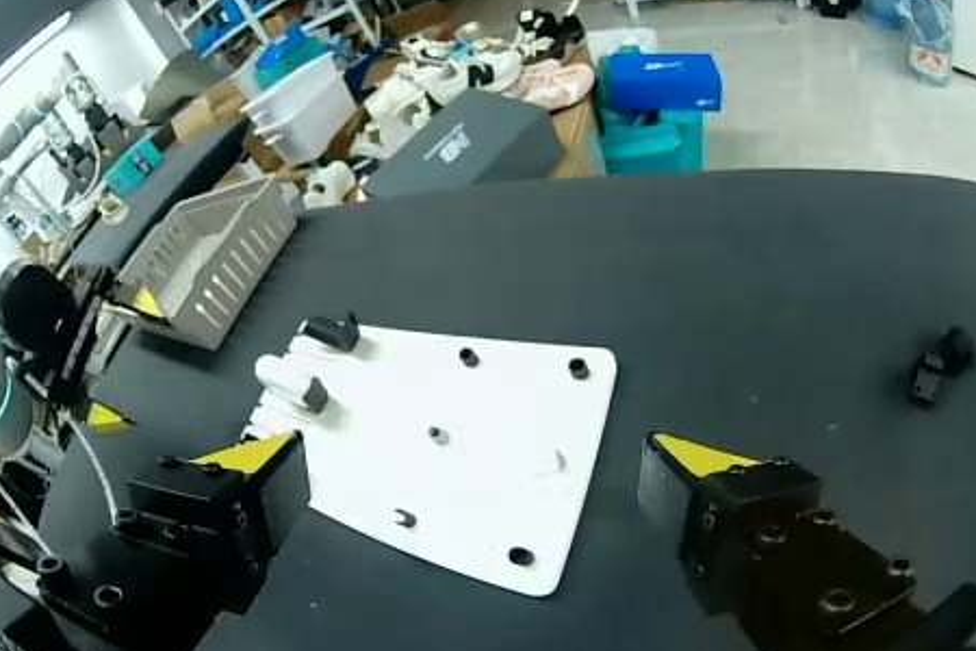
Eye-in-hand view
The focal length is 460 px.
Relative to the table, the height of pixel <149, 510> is 9 inches.
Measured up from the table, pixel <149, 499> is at 9 inches.
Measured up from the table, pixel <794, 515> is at 7 inches.
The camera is 10 inches above the table.
